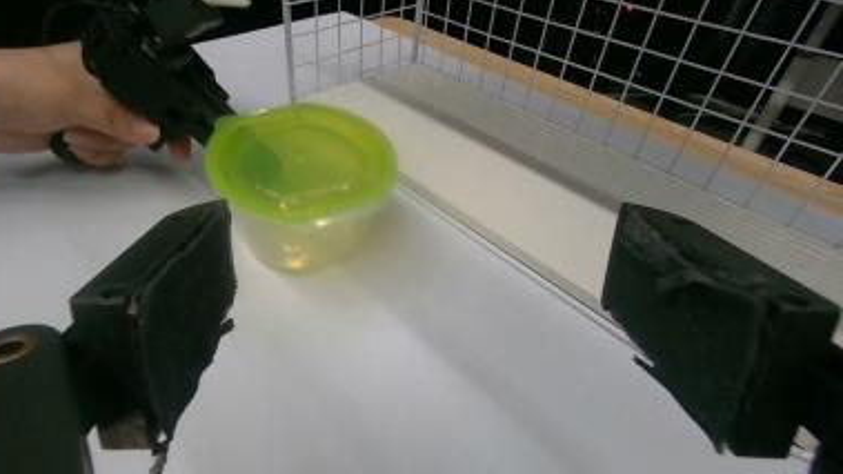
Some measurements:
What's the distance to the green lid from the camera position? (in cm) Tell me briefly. Estimated at 29.6 centimetres.
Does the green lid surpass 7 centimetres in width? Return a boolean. true
